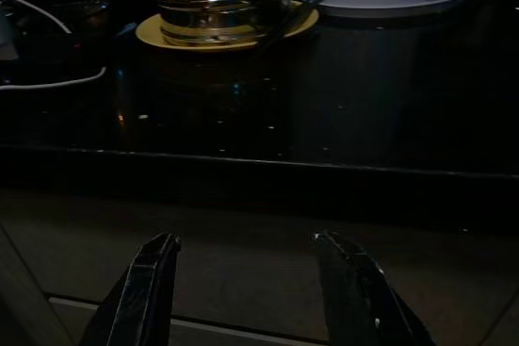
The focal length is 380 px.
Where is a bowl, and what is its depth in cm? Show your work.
Position in the image: (205, 11)
Edges: (160, 12), (285, 12)
Size in the image = 285 - 160 = 125 px
Physical size ≈ 14.4 cm
Distance from the camera = focal length * physical size / size in the image = 380 * 14.4 / 125 = 43.8 cm
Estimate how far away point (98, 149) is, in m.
0.291
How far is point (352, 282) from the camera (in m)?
0.085
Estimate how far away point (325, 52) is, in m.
0.411
